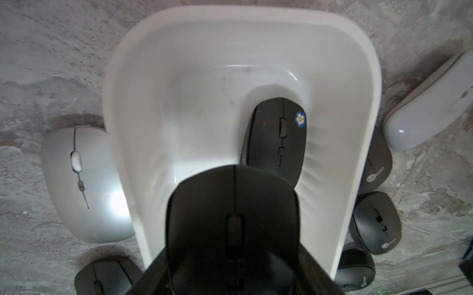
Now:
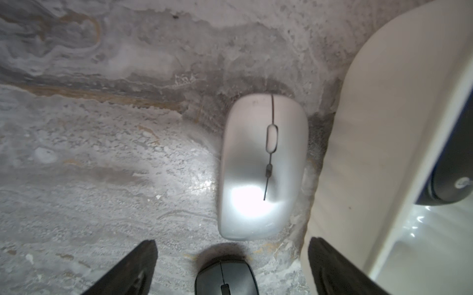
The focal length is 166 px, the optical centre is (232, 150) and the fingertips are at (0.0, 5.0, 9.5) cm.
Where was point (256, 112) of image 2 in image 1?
[59, 144]
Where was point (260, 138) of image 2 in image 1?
[67, 162]
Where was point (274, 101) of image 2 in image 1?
[75, 133]
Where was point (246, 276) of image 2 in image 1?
[119, 272]
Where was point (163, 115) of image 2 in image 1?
[4, 151]
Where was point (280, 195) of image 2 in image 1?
[103, 203]
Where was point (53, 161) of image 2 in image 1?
out of view
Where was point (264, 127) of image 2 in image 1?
[68, 154]
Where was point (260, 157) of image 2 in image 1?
[72, 176]
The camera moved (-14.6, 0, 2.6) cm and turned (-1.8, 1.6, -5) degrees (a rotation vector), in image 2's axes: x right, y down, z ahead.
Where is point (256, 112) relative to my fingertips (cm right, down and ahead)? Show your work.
Match in image 1: (59, 144)
Lens distortion: small
With the camera's turn undone = (59, 144) rotated by (1.8, -1.6, 5) degrees = (50, 123)
Disparity in x = 50 - 256 = -206 px
Pixels from centre = 50 - 232 = -182 px
Depth = (focal length × move right - pixels from centre × move ahead) / disparity = (166 × (-14.6) - (-182) × 2.6) / (-206) = (-2423.6 - (-473.2)) / (-206) = -1950.4 / (-206) = 9.5 cm
Right of the camera ≈ 1.4 cm
Down from the camera ≈ -2.0 cm
Offset = (right, down, depth) - fingertips = (1.4, -2.0, 9.5) - (0.0, 5.0, 9.5) = (1.4, -7.0, 0.0) cm
Is that point where the fingertips would close? no
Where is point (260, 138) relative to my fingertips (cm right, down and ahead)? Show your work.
Match in image 1: (67, 162)
Lens distortion: small
With the camera's turn undone = (67, 162) rotated by (1.8, -1.6, 5) degrees = (57, 142)
Disparity in x = 57 - 260 = -203 px
Pixels from centre = 57 - 232 = -175 px
Depth = (focal length × move right - pixels from centre × move ahead) / disparity = (166 × (-14.6) - (-175) × 2.6) / (-203) = (-2423.6 - (-455)) / (-203) = -1968.6 / (-203) = 9.7 cm
Right of the camera = (x - centre x) × depth / focal length = (260 - 232) × 9.7 / 166 = 1.6 cm
Down from the camera = (y - centre y) × depth / focal length = (138 - 150) × 9.7 / 166 = -0.7 cm
Offset = (right, down, depth) - fingertips = (1.6, -0.7, 9.7) - (0.0, 5.0, 9.5) = (1.6, -5.7, 0.2) cm
Is that point where the fingertips would close? no
